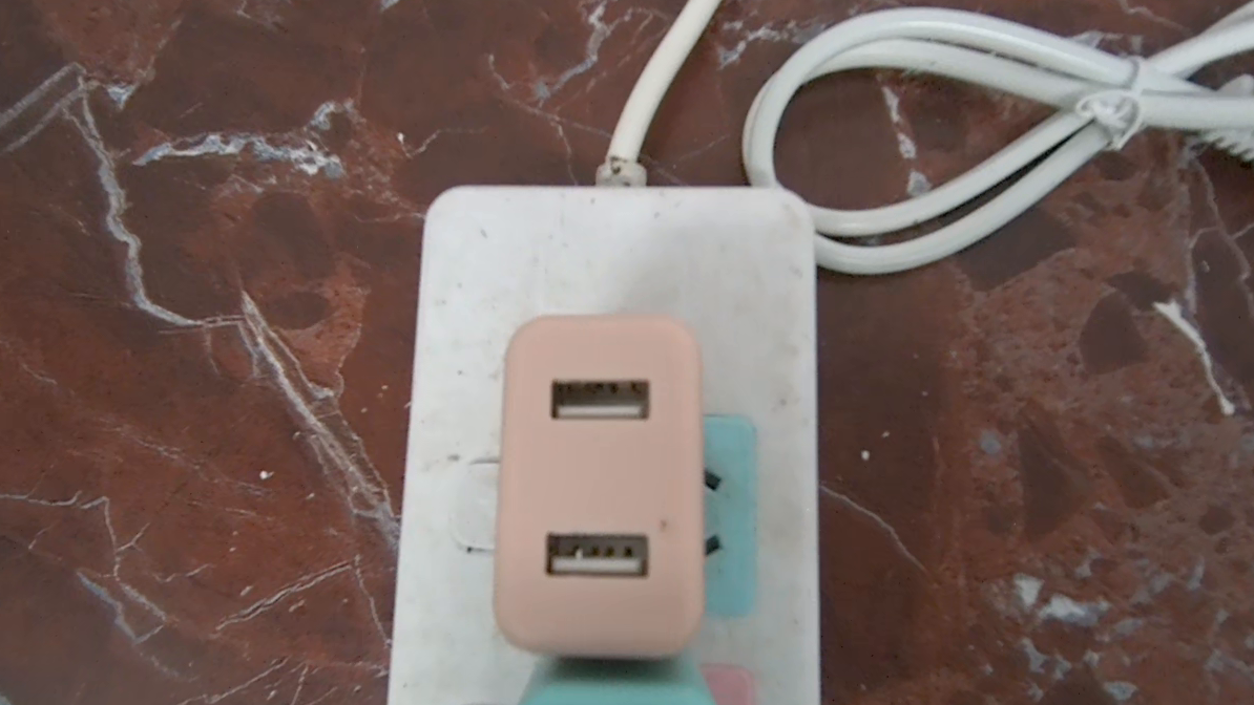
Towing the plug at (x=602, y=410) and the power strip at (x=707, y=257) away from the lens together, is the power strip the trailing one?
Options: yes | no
no

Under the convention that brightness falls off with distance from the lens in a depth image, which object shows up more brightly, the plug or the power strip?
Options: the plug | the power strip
the plug

